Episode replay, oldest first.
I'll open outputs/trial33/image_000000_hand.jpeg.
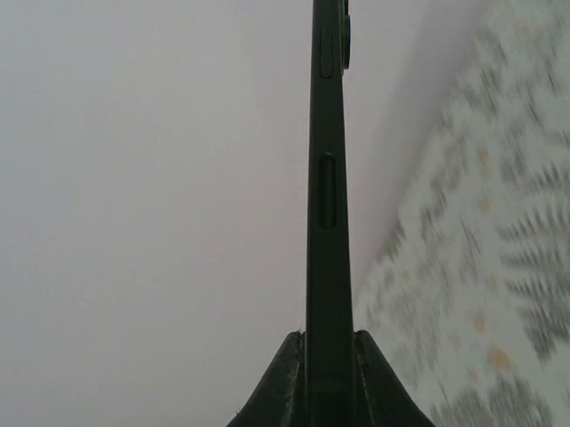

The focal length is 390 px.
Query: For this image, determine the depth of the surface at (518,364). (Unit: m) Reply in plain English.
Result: That's 0.237 m.
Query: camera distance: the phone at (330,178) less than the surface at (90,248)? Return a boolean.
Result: true
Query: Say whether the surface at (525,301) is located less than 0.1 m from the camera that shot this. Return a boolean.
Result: false
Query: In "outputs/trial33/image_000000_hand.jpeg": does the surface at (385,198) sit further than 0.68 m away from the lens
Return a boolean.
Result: false
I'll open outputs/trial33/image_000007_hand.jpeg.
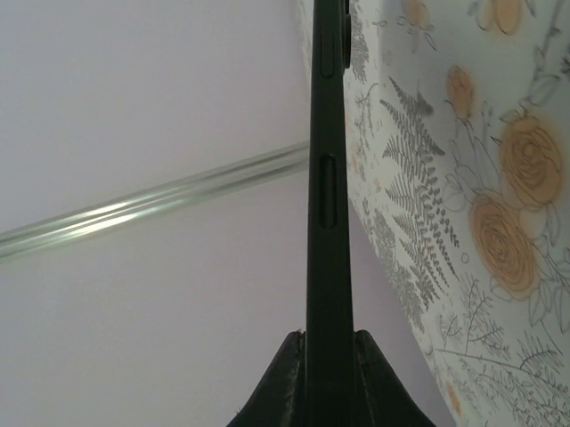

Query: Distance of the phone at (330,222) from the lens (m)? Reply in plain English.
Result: I'd say 0.082 m.
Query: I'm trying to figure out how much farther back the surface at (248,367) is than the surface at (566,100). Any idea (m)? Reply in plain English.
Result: The surface at (248,367) sits 0.311 m further back.
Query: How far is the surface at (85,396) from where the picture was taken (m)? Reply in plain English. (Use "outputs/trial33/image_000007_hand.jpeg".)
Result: The depth is 0.419 m.
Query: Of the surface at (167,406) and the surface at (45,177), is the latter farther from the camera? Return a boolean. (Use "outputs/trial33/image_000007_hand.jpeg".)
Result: true
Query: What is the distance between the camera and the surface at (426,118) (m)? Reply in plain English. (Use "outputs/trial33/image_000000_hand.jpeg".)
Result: 0.355 m or so.
